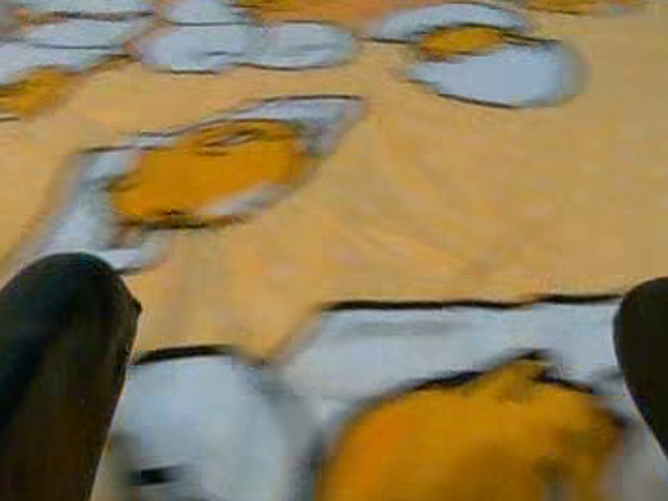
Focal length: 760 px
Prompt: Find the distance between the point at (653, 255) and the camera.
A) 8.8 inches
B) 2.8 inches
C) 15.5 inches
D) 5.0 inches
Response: C) 15.5 inches

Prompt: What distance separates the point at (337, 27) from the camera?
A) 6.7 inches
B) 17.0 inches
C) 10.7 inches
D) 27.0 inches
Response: D) 27.0 inches

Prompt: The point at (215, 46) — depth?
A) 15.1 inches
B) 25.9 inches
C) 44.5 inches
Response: B) 25.9 inches

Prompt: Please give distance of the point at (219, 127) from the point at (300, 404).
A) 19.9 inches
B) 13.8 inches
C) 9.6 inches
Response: C) 9.6 inches

